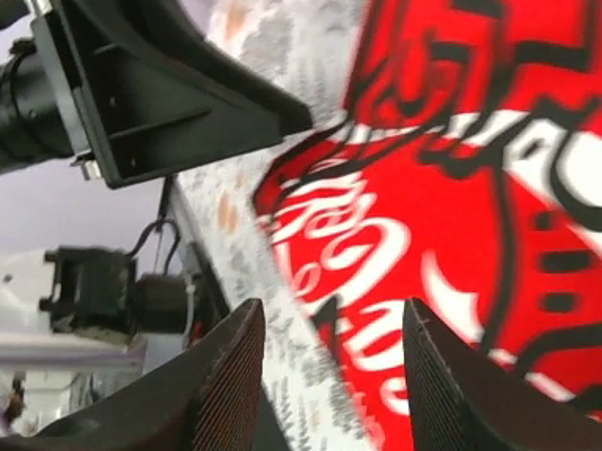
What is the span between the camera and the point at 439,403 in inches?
3.70

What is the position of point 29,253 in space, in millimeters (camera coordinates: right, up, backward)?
(-246, -26, -574)

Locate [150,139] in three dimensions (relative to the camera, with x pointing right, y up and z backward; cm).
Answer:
(-7.0, 4.1, -29.5)

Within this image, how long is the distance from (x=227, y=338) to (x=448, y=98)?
0.539ft

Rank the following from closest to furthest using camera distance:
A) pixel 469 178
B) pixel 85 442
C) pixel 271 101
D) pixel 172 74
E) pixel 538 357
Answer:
pixel 85 442, pixel 538 357, pixel 469 178, pixel 172 74, pixel 271 101

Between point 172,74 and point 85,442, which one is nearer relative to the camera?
point 85,442

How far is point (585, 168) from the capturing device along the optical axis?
17.7 cm

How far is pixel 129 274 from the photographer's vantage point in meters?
0.605

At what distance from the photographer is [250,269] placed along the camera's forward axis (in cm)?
51.5

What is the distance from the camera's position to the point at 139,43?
28.5 cm

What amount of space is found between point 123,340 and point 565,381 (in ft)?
1.662

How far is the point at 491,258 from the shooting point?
8.04 inches

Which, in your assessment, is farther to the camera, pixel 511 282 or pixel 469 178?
pixel 469 178

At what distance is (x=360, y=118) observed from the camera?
1.047 ft

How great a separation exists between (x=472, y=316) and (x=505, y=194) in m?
0.043

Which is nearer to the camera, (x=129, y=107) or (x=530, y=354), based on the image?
(x=530, y=354)

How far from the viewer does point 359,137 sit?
312 millimetres

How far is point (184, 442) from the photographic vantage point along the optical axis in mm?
75

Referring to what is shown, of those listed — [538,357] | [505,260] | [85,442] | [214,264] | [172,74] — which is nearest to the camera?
[85,442]

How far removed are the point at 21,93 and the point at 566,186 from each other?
26.5 cm

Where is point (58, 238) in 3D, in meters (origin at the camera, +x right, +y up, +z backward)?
(-0.342, -0.018, -0.895)

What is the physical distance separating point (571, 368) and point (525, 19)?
0.377ft
